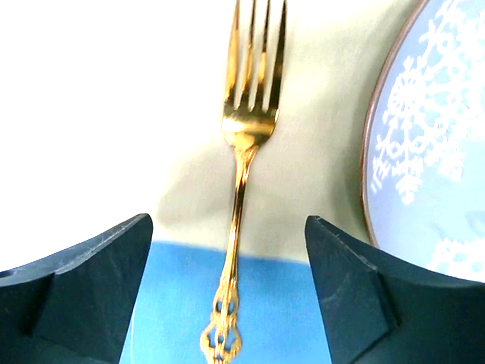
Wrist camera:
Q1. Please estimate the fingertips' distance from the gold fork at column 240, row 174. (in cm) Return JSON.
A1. {"result_cm": 2.4}

